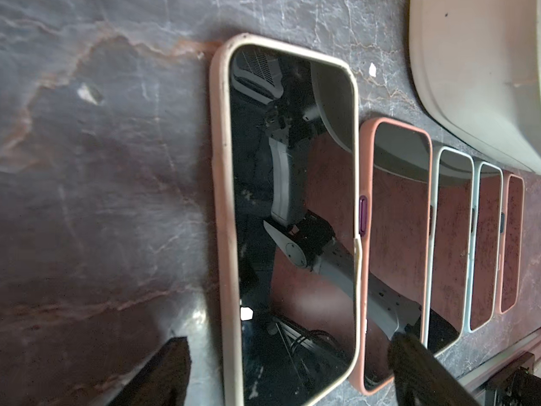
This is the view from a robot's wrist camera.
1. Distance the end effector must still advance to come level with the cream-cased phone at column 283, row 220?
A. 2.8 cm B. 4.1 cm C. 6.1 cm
B. 4.1 cm
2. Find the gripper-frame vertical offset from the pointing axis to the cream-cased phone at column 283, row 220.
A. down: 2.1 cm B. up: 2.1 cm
B. up: 2.1 cm
